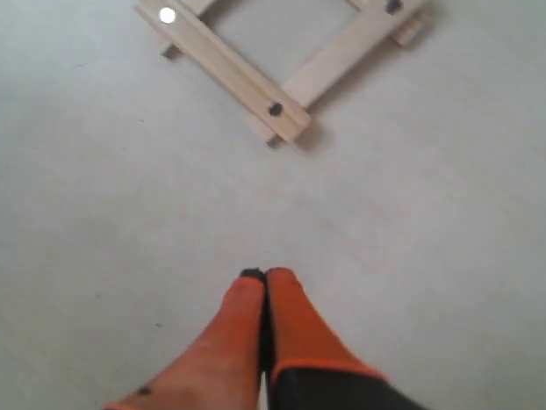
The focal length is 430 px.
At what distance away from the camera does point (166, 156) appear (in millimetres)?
241

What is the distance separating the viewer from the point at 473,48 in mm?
217

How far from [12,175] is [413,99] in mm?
228

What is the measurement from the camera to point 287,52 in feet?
0.743

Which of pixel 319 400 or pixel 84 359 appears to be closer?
pixel 319 400

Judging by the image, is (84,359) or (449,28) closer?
(449,28)

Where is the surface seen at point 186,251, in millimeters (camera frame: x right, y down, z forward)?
(-49, 26, 248)

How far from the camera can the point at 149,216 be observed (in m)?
0.247

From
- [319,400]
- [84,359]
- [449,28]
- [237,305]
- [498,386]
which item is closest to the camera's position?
[319,400]

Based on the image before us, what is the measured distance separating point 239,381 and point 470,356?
0.212 meters

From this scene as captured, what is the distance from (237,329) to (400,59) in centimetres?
18.4

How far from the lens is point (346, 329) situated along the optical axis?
0.805ft

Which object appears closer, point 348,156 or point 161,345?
point 348,156

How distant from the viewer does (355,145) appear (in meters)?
0.231

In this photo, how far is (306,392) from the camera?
0.214ft

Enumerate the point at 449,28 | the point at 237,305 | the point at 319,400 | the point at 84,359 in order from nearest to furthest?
the point at 319,400, the point at 237,305, the point at 449,28, the point at 84,359

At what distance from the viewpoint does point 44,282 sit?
0.259m

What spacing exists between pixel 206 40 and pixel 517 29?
0.155 meters

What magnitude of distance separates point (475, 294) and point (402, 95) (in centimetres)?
11.2

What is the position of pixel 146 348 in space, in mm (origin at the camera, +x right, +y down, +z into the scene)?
(-74, 84, 258)

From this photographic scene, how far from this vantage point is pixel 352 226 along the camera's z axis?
0.237 metres

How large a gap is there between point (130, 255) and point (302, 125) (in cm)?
12.4

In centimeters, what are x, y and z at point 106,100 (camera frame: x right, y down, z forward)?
(-9.3, -5.8, 24.0)
